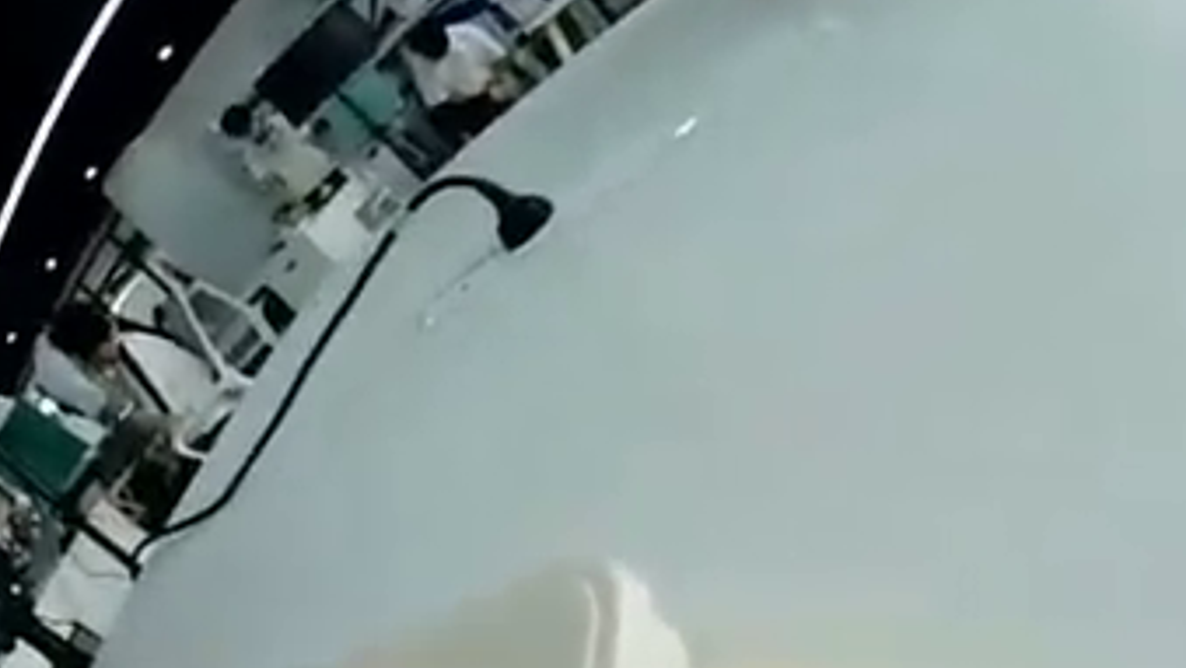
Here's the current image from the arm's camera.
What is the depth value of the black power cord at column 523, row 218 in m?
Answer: 0.437 m.
